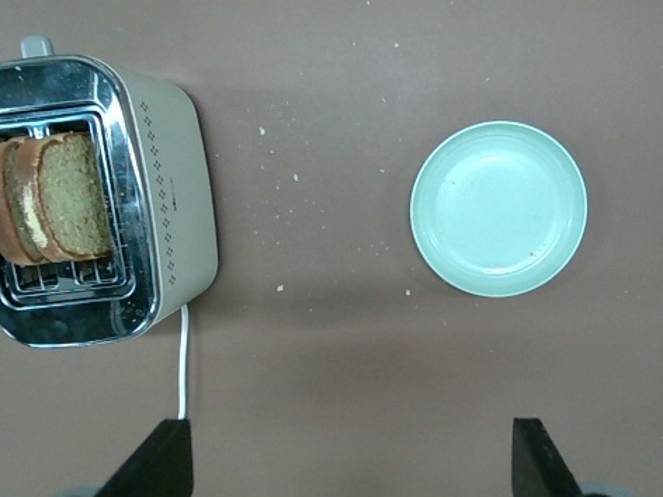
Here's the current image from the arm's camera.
To bring the toaster to the middle of the view, should the image content be dragged left or right?
right
Would the toaster get closer to the centre if the camera's view shifted right?
no
